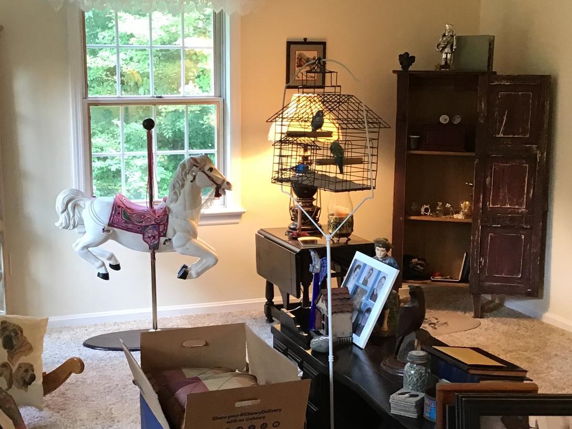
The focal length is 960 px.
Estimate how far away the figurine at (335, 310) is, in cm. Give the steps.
Opposite edges: (334, 287), (334, 343)
True size ≈ 24.6 cm
Apparent size = 343 - 287 = 56 px
Depth = focal length · true size / apparent size = 960 · 24.6 / 56 = 421.7 cm
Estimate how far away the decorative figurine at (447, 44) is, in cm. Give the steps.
Opposite edges: (446, 24), (446, 69)
True size ≈ 28.4 cm
Apparent size = 69 - 24 = 45 px
Depth = focal length · true size / apparent size = 960 · 28.4 / 45 = 605.9 cm
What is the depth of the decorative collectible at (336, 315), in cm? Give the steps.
Opposite edges: (333, 288), (336, 343)
True size ≈ 24.6 cm
Apparent size = √((336 - 333)² + (343 - 288)²) = 55 px
Depth = focal length · true size / apparent size = 960 · 24.6 / 55 = 429.4 cm
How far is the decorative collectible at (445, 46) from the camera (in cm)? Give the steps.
Opposite edges: (446, 24), (445, 69)
True size ≈ 28.4 cm
Apparent size = √((446 - 445)² + (69 - 24)²) = 45 px
Depth = focal length · true size / apparent size = 960 · 28.4 / 45 = 605.9 cm
